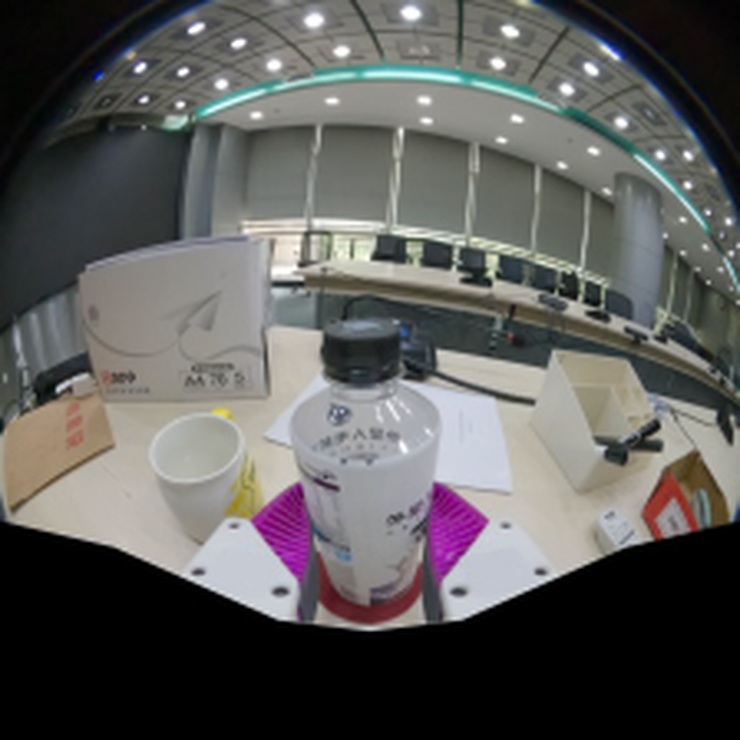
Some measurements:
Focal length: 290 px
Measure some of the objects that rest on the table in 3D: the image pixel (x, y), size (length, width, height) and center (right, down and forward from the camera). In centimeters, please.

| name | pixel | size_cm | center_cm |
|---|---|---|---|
| white mug | [196, 460] | [8.5, 8.2, 8.5] | [-13.5, 9.7, 19.9] |

